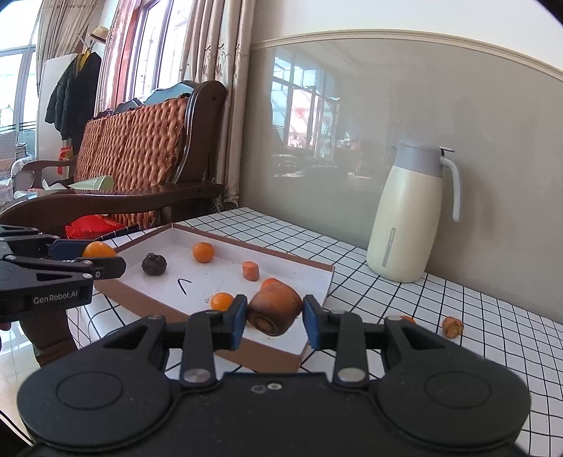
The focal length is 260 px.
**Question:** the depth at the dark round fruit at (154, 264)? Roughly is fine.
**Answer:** 16 in.

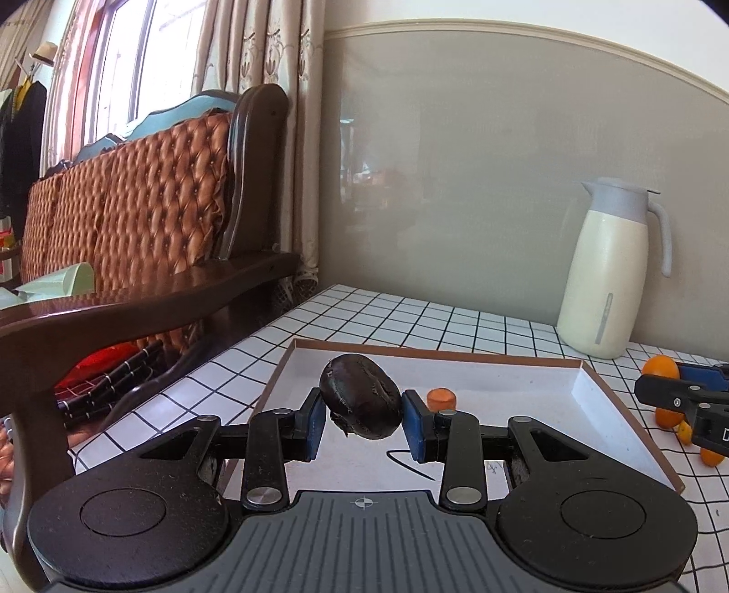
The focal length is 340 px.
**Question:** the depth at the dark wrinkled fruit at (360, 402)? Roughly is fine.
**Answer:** 5 in.

